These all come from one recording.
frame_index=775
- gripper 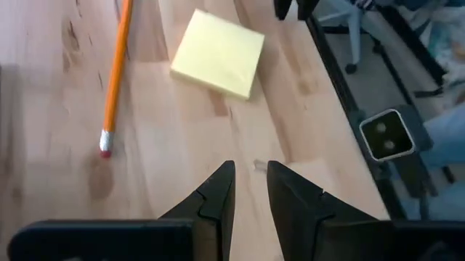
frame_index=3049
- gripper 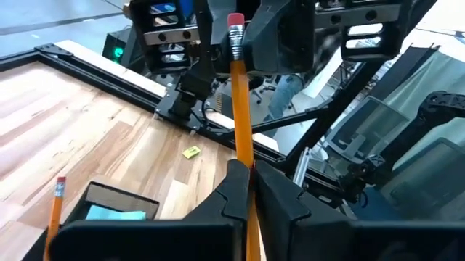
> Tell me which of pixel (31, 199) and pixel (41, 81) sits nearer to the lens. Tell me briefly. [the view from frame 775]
pixel (31, 199)
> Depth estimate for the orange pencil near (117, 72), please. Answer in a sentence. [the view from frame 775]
It's about 19.8cm away.
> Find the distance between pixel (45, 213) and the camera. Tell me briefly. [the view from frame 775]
Somewhere near 15.3cm.
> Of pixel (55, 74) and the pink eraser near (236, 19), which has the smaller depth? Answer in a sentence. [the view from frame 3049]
That would be the pink eraser near (236, 19).
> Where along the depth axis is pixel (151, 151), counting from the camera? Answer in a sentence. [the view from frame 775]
It's about 18.8cm away.
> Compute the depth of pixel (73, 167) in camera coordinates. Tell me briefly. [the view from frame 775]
Roughly 16.8cm from the viewpoint.
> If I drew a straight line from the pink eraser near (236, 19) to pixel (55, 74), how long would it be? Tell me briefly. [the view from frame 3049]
64.4cm
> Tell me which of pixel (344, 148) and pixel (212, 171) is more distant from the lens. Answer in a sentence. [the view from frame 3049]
The farther one is pixel (344, 148).
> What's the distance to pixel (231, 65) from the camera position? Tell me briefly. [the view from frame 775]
Close to 23.7cm.
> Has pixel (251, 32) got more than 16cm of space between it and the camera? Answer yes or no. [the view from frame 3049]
no
